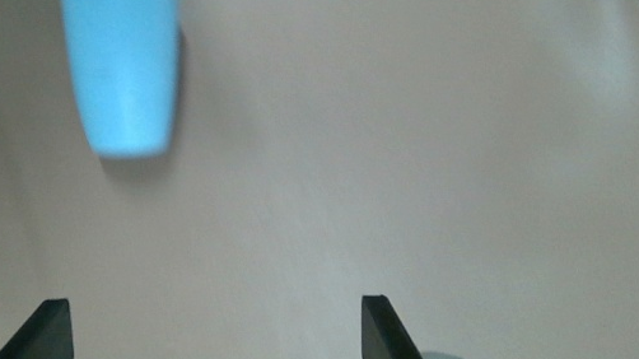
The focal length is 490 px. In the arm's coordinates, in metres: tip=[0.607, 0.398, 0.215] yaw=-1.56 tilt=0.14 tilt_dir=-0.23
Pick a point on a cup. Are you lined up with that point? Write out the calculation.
Cup: at (121, 27)
Where the gripper would land: (224, 210)
Error right in the image ~ -0.059 m
Error up in the image ~ 0.122 m
Image right, in the arm's axes = (cos(yaw), sin(yaw)) = (cos(-1.56), sin(-1.56)) = (0.011, -1.000)
Image up, in the arm's axes = (-sin(yaw), cos(yaw)) = (1.000, 0.011)
Move = error right * image right + error up * image up = -0.059 * (0.011, -1.000) + 0.122 * (1.000, 0.011) = (0.121, 0.060) m
New position = tip + move = (0.607, 0.398) + (0.121, 0.060) = (0.728, 0.458) m
Distance to move = sqrt(0.121**2 + 0.060**2) = 0.135 m
Lined up (within 0.02 m)? 0.135 >= 0.02, so no
